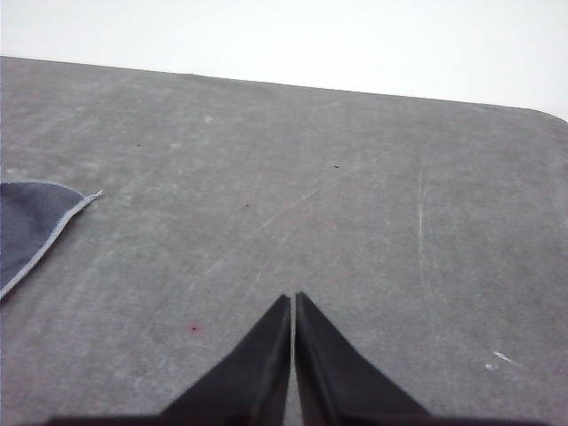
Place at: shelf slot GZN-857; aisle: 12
Say whether the point at [540, 32] is located less than 100 centimetres from the camera that shot this.

Yes.

Tell me if the spot near [31, 226] is beyond 20 centimetres from the camera.

Yes.

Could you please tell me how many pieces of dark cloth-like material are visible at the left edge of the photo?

Just one.

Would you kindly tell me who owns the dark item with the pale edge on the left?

I'm sorry, but the photo can't show who owns it.

What's the camera's distance to the point at [6, 220]?

32.4 centimetres.

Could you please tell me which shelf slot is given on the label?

The shelf slot on the label is GZN-857.

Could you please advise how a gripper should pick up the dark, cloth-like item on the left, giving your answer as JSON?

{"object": "dark cloth-like item", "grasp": "pinch a fold or the pale edge", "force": "gentle", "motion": "lift slowly so it does not drag"}

Of the point at [513, 114] and the point at [398, 183], which has the smaller depth?

The point at [398, 183].

